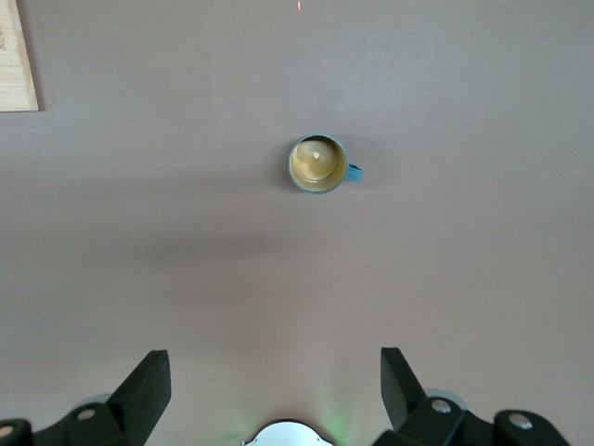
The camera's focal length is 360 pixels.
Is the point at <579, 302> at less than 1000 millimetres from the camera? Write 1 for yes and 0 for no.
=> 1
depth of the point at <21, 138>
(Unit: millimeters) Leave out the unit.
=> 582
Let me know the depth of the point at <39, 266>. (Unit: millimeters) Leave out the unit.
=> 641
